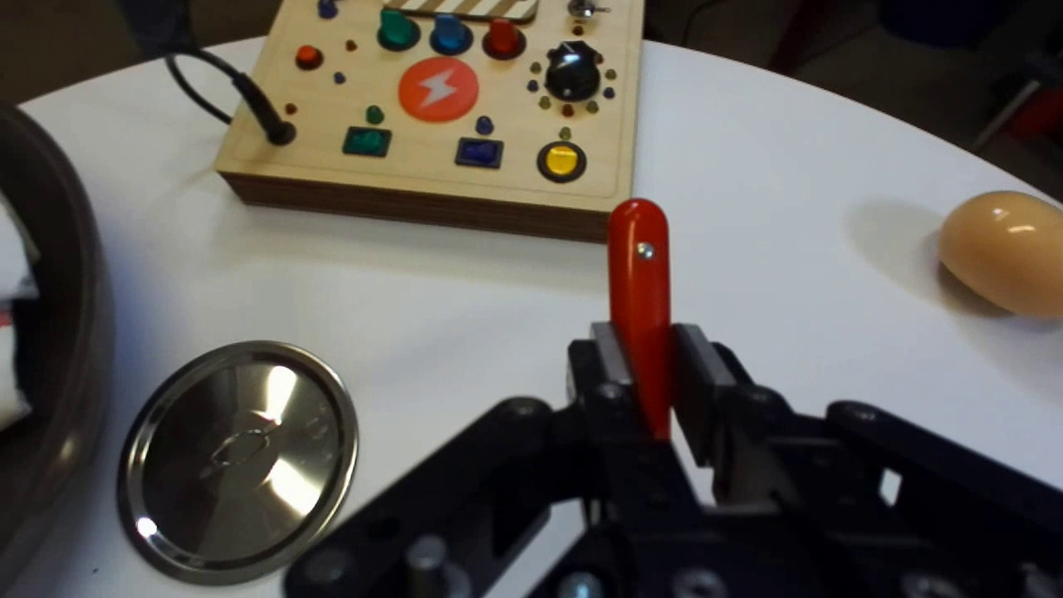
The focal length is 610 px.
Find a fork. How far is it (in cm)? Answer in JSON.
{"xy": [639, 273], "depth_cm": 16.6}
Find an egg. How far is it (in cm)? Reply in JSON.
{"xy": [1008, 252], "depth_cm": 25.5}
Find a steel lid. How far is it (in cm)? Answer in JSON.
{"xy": [242, 461], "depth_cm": 26.2}
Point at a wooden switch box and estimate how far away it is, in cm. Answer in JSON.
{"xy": [431, 186], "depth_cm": 28.8}
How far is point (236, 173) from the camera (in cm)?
29.3
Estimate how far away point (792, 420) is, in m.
0.121
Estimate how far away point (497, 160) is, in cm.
29.1
